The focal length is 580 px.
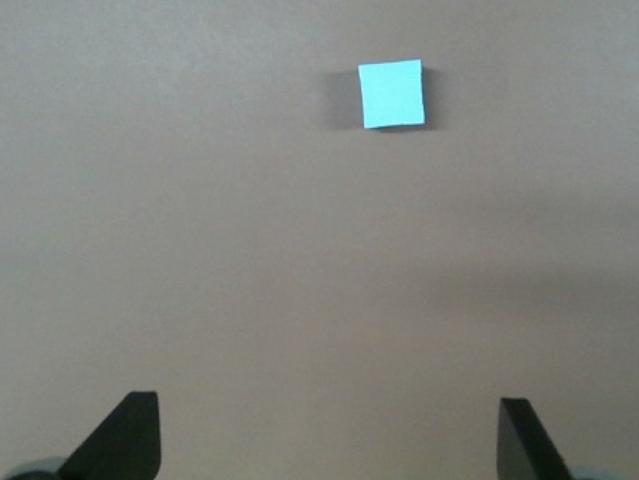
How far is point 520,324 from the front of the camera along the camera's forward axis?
0.639 meters

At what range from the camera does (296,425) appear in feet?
2.259

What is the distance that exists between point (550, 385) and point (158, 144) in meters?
0.517

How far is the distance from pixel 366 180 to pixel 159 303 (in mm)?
273

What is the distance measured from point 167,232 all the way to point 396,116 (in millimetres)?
287

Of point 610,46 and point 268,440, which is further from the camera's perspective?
point 268,440

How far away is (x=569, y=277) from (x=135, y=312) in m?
0.491

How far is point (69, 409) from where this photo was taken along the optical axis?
0.708m

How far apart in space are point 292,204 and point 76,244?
9.74 inches

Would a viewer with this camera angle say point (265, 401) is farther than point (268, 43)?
Yes

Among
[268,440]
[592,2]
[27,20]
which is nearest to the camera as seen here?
[592,2]

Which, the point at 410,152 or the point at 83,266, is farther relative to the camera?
the point at 83,266

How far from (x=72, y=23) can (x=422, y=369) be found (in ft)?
1.762

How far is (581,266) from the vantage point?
62.0cm

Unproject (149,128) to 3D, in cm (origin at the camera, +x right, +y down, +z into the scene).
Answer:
(-18.3, -12.1, 63.2)

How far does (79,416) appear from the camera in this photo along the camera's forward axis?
709 millimetres

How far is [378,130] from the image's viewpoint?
2.004 ft

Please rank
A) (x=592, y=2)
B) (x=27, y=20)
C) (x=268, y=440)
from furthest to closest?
(x=268, y=440) → (x=27, y=20) → (x=592, y=2)

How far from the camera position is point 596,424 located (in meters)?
0.654

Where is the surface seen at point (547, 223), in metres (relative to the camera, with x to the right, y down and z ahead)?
(0.250, -0.018, 0.614)

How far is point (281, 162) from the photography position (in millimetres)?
627

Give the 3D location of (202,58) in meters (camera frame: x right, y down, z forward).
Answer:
(-0.123, -0.192, 0.612)

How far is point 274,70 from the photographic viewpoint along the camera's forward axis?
0.608 meters
